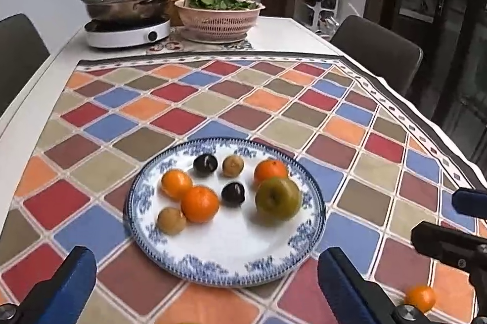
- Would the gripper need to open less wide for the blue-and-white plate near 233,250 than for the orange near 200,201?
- No.
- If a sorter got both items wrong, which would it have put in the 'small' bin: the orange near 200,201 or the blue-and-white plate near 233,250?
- The blue-and-white plate.
